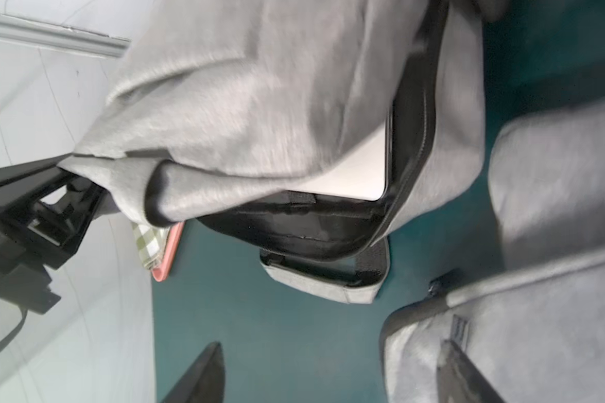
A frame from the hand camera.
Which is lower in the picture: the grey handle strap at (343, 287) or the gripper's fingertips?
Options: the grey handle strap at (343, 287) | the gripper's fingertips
the gripper's fingertips

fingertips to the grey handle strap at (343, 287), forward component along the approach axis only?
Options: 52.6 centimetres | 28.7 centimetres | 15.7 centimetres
15.7 centimetres

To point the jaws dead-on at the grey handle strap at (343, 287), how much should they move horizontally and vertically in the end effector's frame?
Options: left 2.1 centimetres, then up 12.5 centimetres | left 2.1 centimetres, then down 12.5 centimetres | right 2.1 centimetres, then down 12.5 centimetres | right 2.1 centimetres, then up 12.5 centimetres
right 2.1 centimetres, then down 12.5 centimetres

